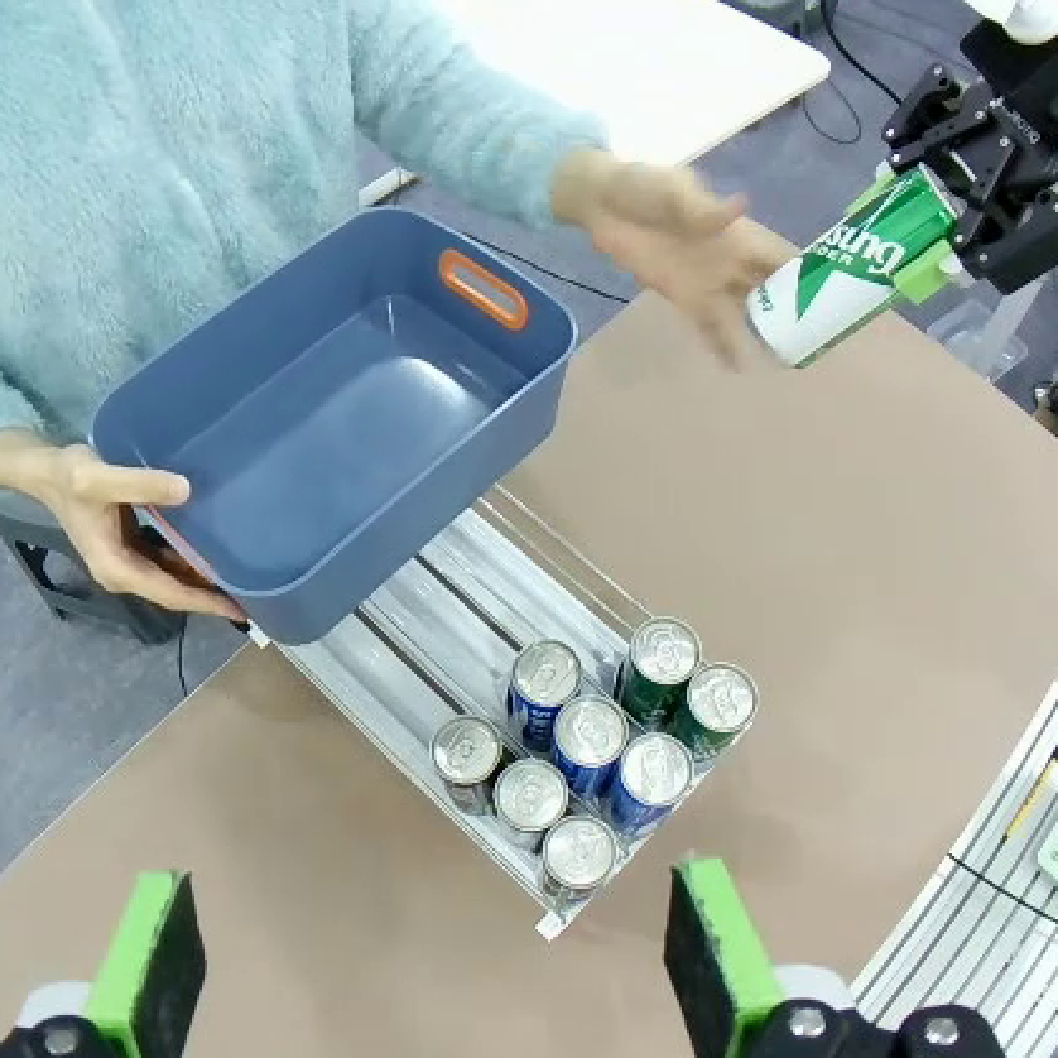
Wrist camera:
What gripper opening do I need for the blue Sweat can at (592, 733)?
4.7 centimetres
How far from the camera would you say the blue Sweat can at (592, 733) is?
61.8 centimetres
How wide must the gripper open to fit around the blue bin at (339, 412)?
28.8 centimetres
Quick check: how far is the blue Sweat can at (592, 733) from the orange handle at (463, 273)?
33.5 centimetres
